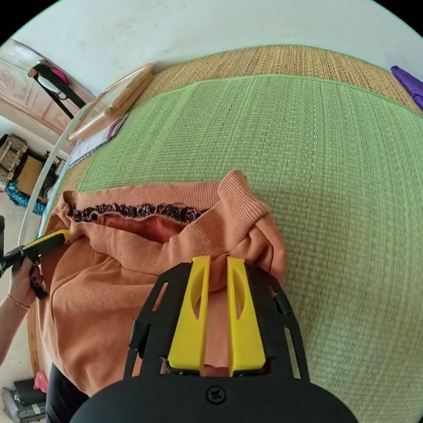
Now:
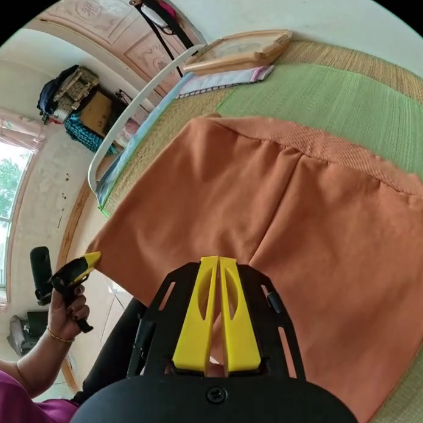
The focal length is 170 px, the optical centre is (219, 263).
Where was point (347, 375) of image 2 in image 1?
hidden
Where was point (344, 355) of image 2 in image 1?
hidden
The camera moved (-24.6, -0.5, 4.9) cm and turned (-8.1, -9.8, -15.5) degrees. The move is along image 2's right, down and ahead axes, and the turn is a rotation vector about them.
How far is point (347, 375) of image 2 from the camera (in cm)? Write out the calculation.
Match in image 1: hidden, so can't triangulate
Depth ~ 15.5 cm
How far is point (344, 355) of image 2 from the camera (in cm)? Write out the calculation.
Match in image 1: hidden, so can't triangulate
Depth ~ 16.6 cm
